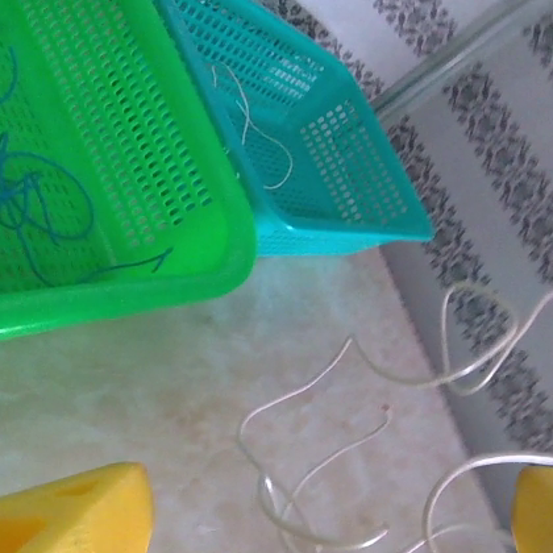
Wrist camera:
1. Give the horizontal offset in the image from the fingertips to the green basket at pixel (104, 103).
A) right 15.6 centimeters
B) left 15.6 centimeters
B) left 15.6 centimeters
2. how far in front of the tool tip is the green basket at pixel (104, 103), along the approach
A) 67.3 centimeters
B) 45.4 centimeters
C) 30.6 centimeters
C) 30.6 centimeters
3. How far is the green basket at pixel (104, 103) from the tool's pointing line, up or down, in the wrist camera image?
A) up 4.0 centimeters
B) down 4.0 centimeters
A) up 4.0 centimeters
